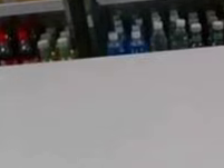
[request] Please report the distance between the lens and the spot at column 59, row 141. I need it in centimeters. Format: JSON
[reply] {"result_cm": 43.2}
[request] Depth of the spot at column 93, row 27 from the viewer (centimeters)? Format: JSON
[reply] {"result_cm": 127.7}
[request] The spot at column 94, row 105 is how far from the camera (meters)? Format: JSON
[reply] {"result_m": 0.493}
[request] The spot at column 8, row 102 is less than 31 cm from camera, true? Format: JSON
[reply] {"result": false}
